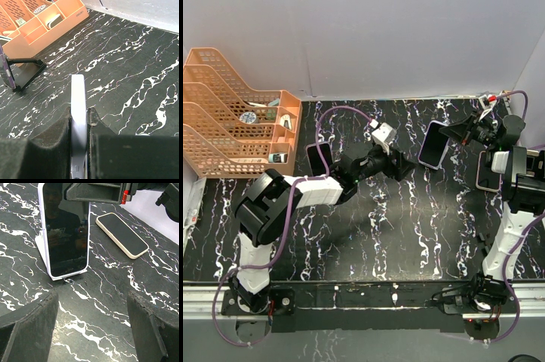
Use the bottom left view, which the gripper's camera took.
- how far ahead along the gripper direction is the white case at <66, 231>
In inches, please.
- Approximately 4.9 in
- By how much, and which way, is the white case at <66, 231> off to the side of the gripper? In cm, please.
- 4.1 cm to the left
